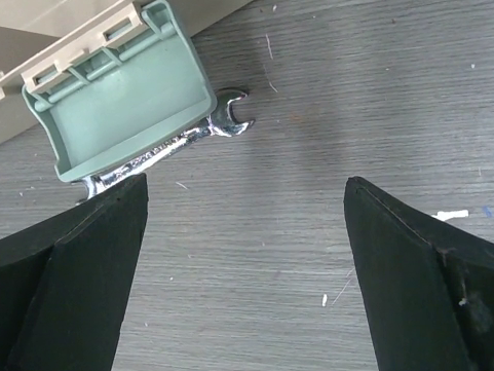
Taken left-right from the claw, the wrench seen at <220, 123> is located 1.8 cm left.
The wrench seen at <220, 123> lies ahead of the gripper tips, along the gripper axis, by 9.9 cm.
